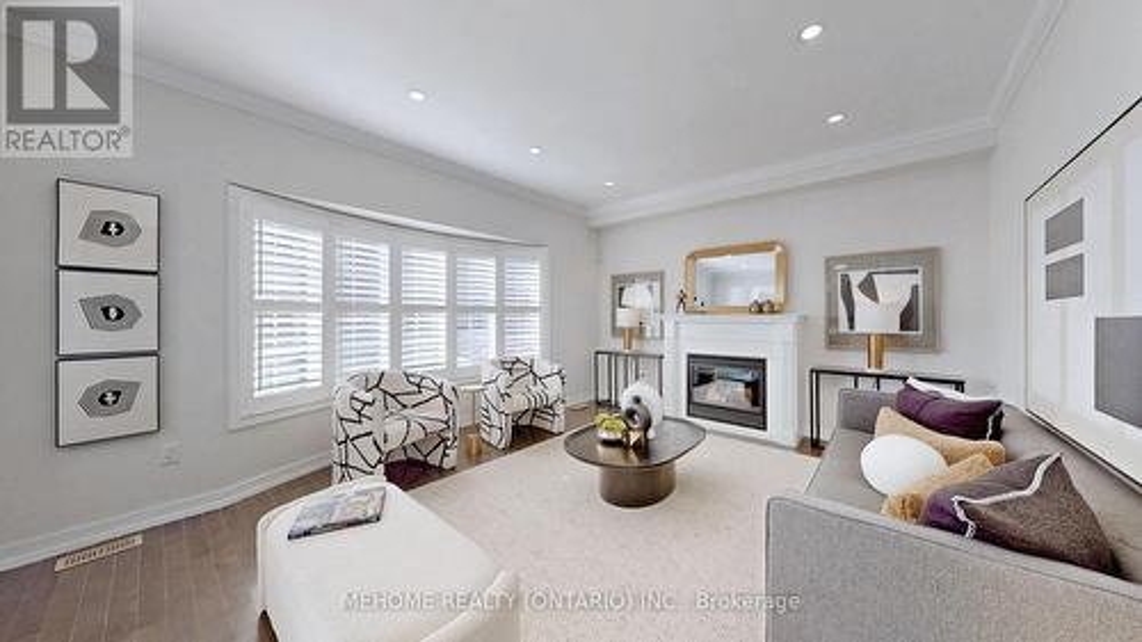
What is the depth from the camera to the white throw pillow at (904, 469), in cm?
158.8
